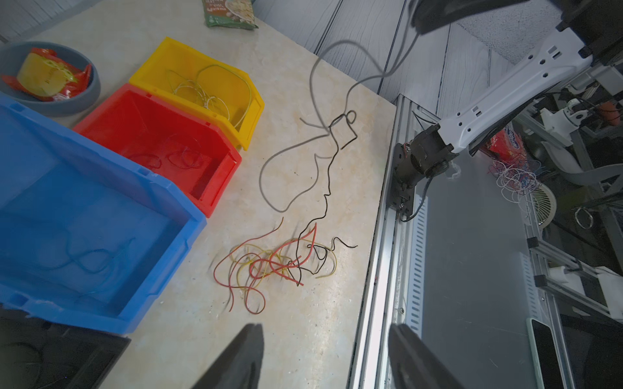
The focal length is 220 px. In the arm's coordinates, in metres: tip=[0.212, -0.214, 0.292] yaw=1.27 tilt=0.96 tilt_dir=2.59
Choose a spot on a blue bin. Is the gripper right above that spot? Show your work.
Blue bin: at (100, 226)
Where the gripper would land: (258, 322)
Gap right in the image ~ -0.230 m
Gap up in the image ~ 0.115 m
Image right, in the arm's axes = (cos(yaw), sin(yaw)) = (cos(1.27), sin(1.27)) = (0.296, 0.955)
Image up, in the arm's axes = (-sin(yaw), cos(yaw)) = (-0.955, 0.296)
Move = gap right * image right + gap up * image up = -0.230 * (0.296, 0.955) + 0.115 * (-0.955, 0.296) = (-0.178, -0.186) m
New position = tip + move = (0.212, -0.214) + (-0.178, -0.186) = (0.034, -0.400) m
Length of the move = sqrt((-0.178)**2 + (-0.186)**2) = 0.257 m
Lined up (within 0.02 m)? 0.257 >= 0.02, so no
